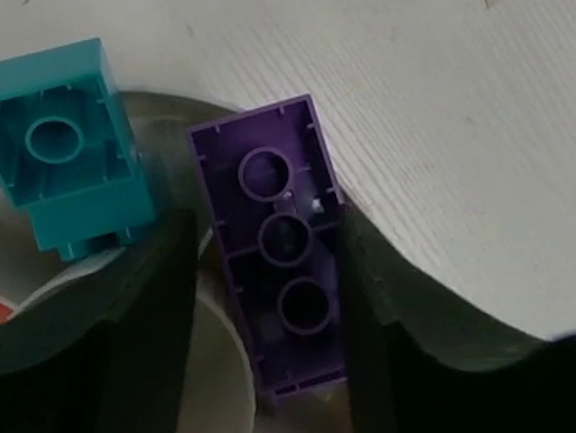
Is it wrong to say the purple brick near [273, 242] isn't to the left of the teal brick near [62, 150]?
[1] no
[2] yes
[1]
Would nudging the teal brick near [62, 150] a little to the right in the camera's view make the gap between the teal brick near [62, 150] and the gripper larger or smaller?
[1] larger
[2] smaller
[2]
